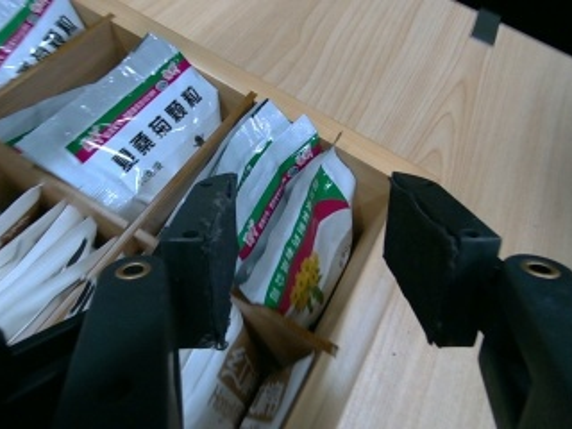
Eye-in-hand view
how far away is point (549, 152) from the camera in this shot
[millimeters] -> It's about 279 millimeters away.
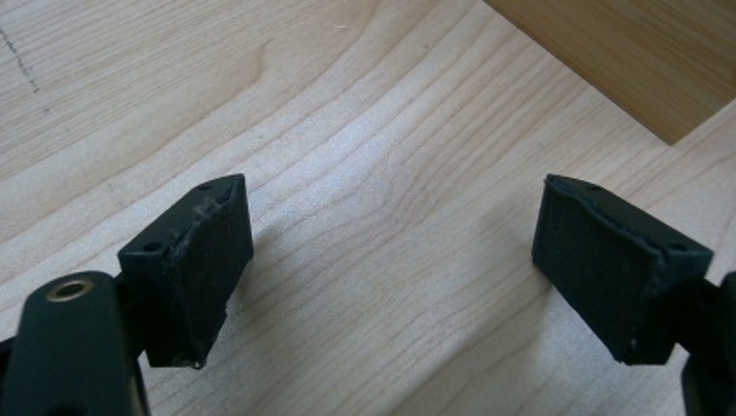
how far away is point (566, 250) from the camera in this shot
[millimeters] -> It's about 79 millimeters away.
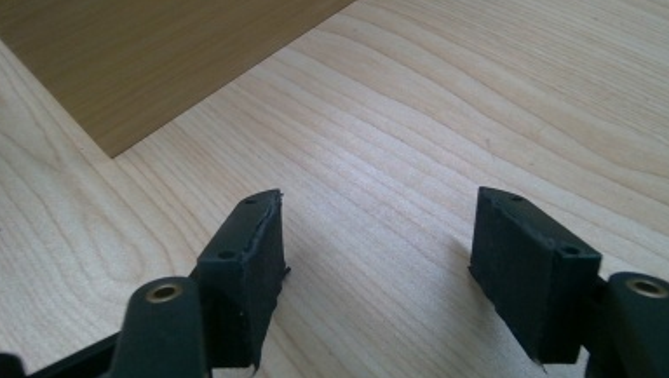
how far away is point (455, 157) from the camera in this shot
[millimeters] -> It's about 126 millimeters away.
